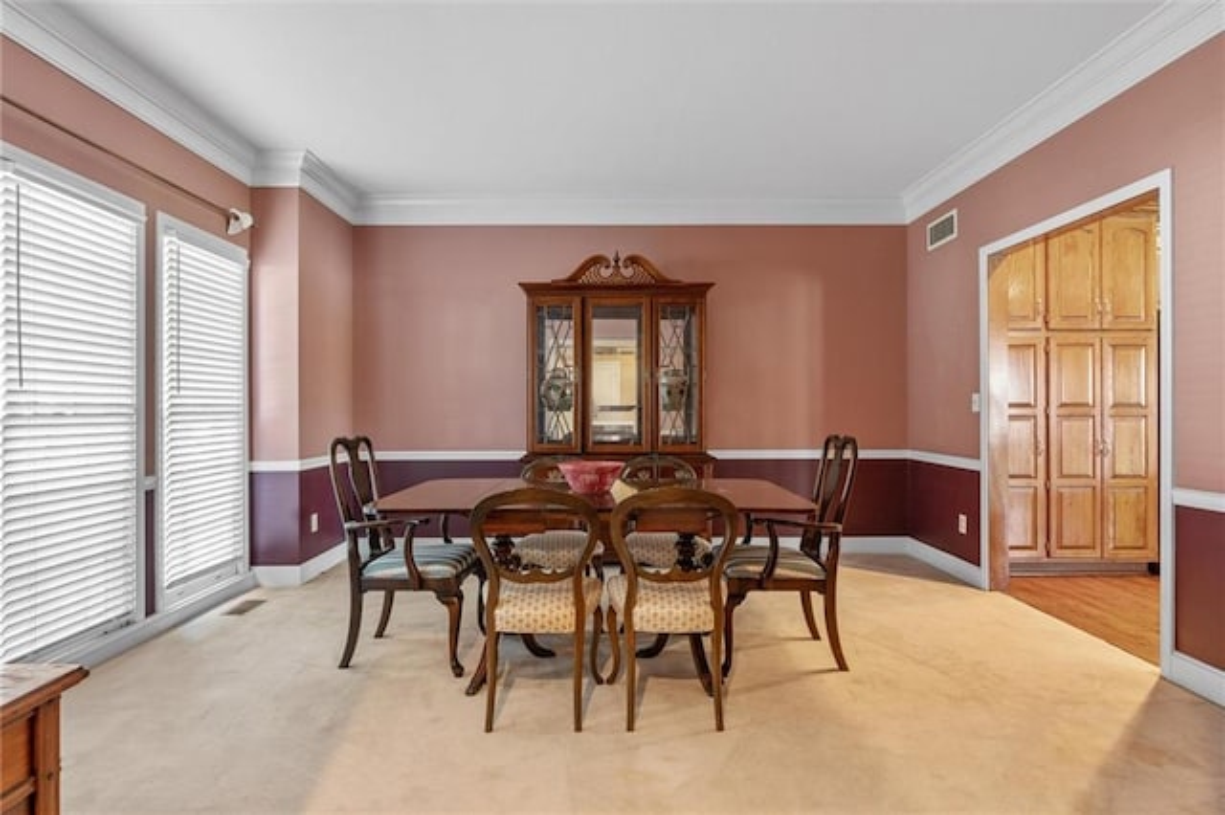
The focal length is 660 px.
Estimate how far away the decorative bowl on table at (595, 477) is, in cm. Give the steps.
Opposite edges: (558, 466), (622, 468)
True size ≈ 27.1 cm
Apparent size = sqrt((622 - 558)^2 + (468 - 466)^2) = 64 px
Distance from the camera = focal length * true size / apparent size = 660 * 27.1 / 64 = 279.5 cm
